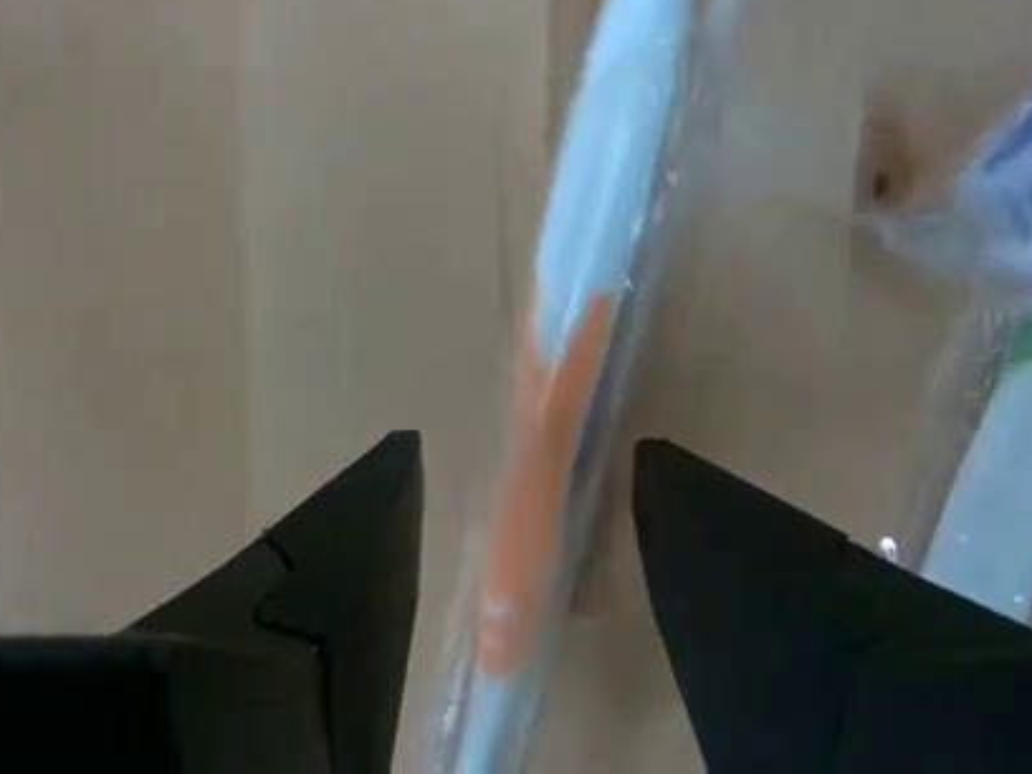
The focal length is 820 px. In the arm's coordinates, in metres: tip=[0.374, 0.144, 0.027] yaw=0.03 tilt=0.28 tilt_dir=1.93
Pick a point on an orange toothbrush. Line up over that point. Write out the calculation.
Orange toothbrush: pixel (588, 294)
Going straight down, the gripper lands at: (531, 445)
Error right in the image ~ 0.008 m
Error up in the image ~ 0.023 m
Image right, in the arm's axes = (cos(yaw), sin(yaw)) = (cos(0.03), sin(0.03)) = (1.000, 0.030)
Image up, in the arm's axes = (-sin(yaw), cos(yaw)) = (-0.030, 1.000)
Move = error right * image right + error up * image up = 0.008 * (1.000, 0.030) + 0.023 * (-0.030, 1.000) = (0.007, 0.023) m
Target = tip + move = (0.374, 0.144) + (0.007, 0.023) = (0.381, 0.167) m
Length of the move = sqrt(0.007**2 + 0.023**2) = 0.024 m
Lined up to begin with (within 0.02 m)? 0.024 >= 0.02, so no
